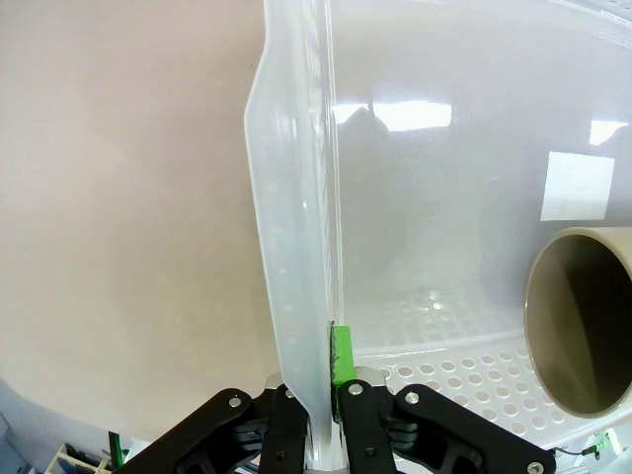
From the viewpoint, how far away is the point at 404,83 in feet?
0.498

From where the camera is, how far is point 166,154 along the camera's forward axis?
0.176 metres

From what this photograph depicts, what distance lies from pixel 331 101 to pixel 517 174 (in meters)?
0.103

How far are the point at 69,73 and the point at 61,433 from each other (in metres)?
3.149

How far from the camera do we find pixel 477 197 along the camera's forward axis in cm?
17.2

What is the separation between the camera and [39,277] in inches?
8.86

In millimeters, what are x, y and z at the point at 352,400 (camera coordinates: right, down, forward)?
(10, 44, 93)

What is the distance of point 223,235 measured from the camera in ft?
0.635

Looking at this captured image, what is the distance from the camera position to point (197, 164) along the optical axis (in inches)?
6.99

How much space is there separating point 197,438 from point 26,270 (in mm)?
253

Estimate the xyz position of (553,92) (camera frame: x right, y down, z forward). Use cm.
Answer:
(12.2, -7.7, 14.3)

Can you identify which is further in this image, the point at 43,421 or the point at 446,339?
the point at 43,421

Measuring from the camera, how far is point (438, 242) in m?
0.186

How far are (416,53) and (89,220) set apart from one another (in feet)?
0.697

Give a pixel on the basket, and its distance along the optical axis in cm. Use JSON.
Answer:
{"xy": [296, 247], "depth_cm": 7.9}

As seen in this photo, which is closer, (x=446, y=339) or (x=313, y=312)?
(x=313, y=312)

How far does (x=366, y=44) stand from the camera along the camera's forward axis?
146 mm

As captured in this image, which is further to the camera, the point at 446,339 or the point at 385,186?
the point at 446,339
